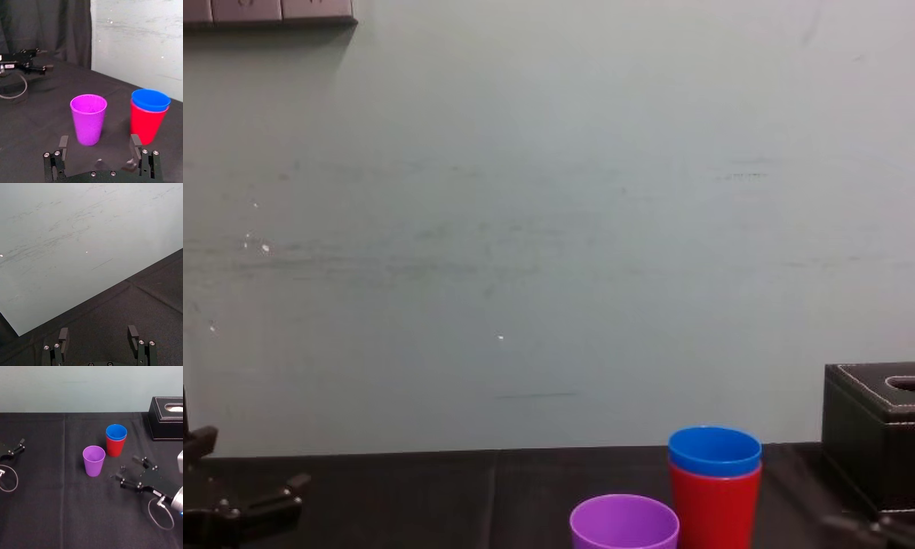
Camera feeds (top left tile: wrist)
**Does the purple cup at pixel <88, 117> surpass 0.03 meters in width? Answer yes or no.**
yes

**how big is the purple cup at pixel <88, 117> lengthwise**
about 0.095 meters

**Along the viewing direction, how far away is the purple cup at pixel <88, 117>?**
about 0.241 meters

